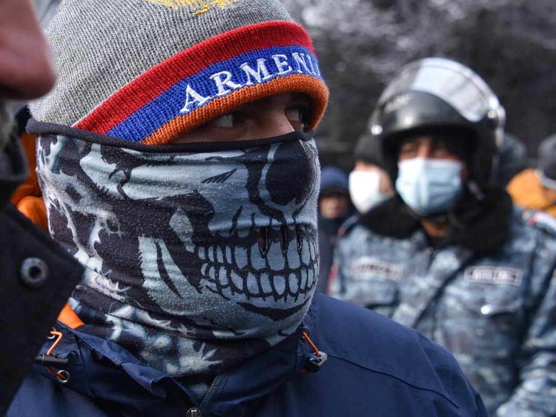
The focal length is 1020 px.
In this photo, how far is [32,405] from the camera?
173 cm

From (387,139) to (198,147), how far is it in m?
2.85

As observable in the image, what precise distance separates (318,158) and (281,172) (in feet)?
0.54

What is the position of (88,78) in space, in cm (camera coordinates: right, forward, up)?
(-35, 186, 24)

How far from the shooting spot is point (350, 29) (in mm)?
17617

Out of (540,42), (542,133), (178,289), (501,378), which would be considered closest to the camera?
(178,289)

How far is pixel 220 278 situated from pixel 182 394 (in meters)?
0.22

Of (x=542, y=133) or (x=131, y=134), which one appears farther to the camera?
(x=542, y=133)

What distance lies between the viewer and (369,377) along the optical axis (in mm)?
1887

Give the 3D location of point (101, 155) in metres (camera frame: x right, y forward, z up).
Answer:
(-0.32, 1.82, 0.10)

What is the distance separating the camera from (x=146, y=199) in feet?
5.93

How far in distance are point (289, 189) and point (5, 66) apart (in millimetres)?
825

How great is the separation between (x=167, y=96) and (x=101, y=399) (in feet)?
1.78

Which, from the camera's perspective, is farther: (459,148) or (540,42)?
(540,42)

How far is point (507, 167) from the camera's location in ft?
17.6

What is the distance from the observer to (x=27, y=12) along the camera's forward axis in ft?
3.84

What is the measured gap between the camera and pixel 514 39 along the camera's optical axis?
19.2m

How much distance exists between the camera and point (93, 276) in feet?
6.06

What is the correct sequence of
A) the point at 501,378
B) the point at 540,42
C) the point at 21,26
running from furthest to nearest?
the point at 540,42, the point at 501,378, the point at 21,26

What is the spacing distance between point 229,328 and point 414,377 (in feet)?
1.22

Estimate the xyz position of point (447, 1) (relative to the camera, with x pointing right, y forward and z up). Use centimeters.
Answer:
(284, 1731, 347)

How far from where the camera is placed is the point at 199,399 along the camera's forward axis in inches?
69.4

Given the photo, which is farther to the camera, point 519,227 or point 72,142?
point 519,227
